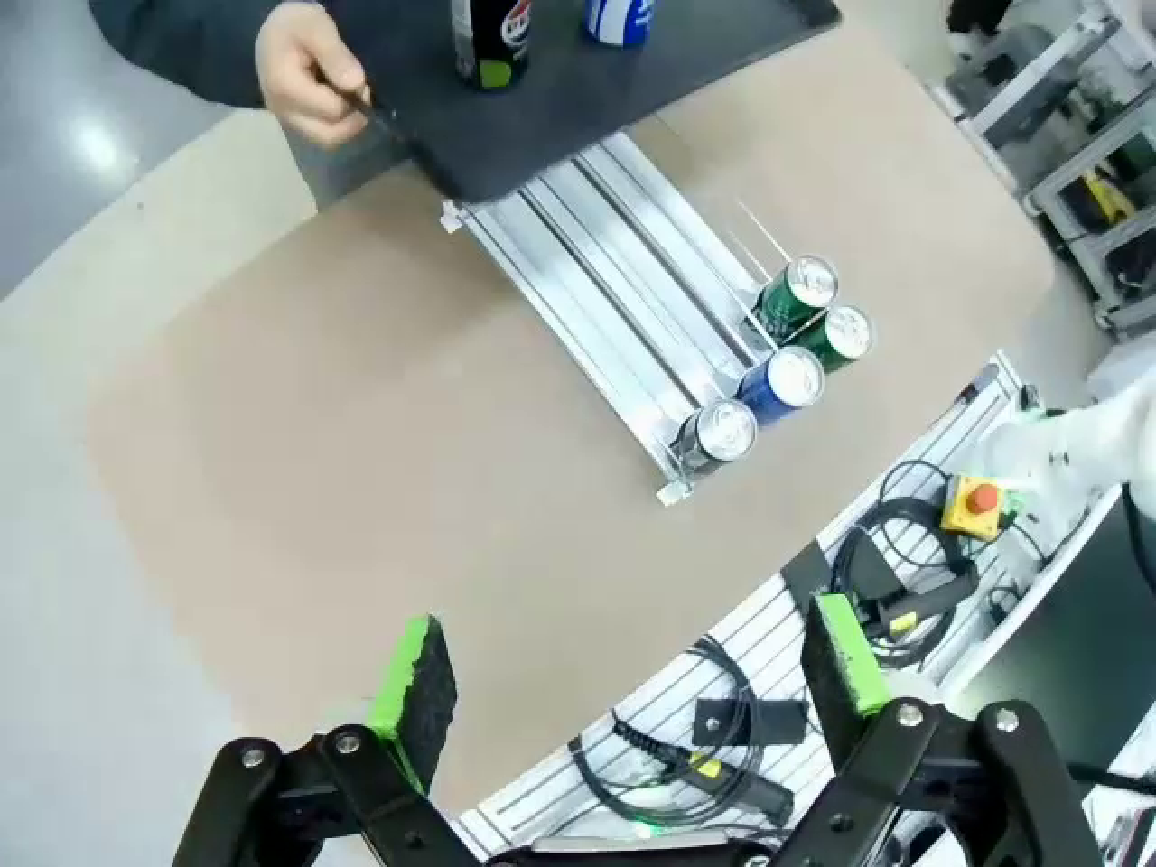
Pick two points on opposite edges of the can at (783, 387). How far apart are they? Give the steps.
True span: about 4.8 cm
Edges: (766, 362), (799, 409)
Span in the image = sqrt((799 - 766)^2 + (409 - 362)^2) = 57 px
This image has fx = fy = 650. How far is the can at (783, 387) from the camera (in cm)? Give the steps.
Depth = focal length * true span / span in the image = 650 * 4.8 / 57 = 54.7 cm
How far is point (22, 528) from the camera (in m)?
1.327
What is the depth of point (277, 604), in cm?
58.5
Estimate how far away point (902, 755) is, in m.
0.082
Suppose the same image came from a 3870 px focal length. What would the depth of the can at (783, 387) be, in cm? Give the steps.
Depth = focal length * true span / span in the image = 3870 * 4.8 / 57 = 325.9 cm
